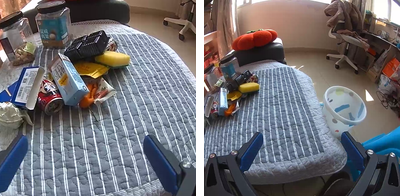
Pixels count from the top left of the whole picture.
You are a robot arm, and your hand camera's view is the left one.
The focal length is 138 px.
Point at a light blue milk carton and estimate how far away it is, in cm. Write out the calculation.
Pixel: (68, 79)
Endpoints: (56, 85), (78, 73)
Size in pixels = √((78 - 56)² + (85 - 73)²) = 25 px
Actual size ≈ 5.3 cm
Distance = focal length · actual size / size in pixels = 138 · 5.3 / 25 = 29.3 cm
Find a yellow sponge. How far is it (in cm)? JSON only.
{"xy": [115, 58], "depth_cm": 31.7}
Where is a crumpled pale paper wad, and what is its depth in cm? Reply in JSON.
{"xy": [7, 112], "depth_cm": 23.7}
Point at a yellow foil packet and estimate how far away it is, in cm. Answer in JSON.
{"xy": [91, 69], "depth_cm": 33.0}
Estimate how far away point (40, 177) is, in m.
0.22
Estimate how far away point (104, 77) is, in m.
0.36
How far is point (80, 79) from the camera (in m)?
0.29
